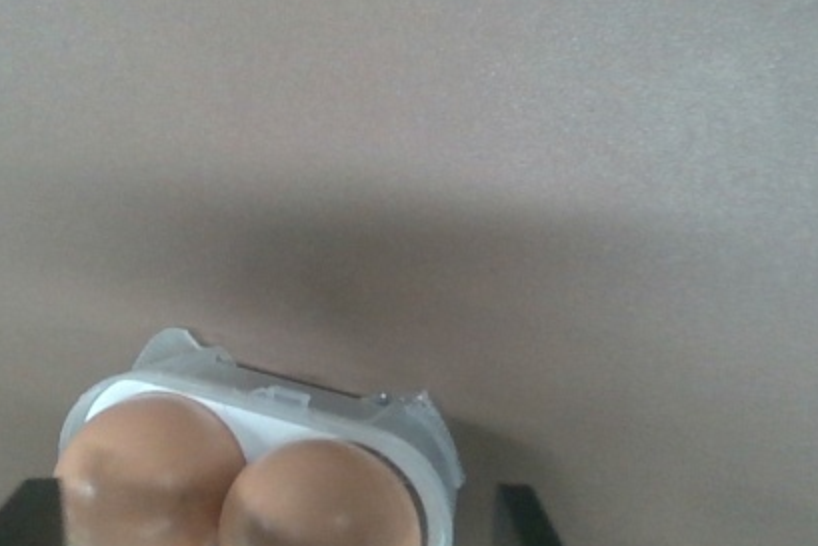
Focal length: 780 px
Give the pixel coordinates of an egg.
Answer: x=317, y=537
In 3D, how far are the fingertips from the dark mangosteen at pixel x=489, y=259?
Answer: I can't answer that: there isn't a dark mangosteen in the photo.
